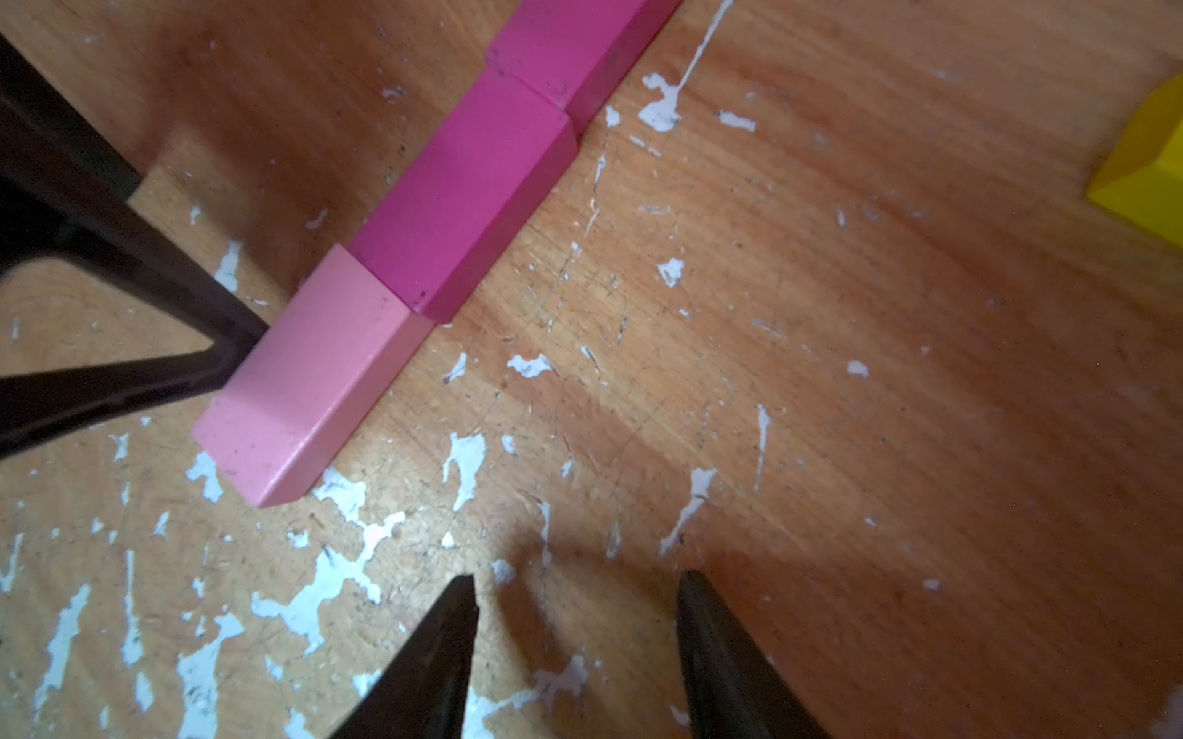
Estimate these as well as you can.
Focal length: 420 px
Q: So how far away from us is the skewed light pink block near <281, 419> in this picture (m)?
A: Maybe 0.108m.
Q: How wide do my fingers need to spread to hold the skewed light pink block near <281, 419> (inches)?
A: 1.3in wide.
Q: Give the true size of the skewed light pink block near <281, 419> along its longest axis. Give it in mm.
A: It's 61mm long.
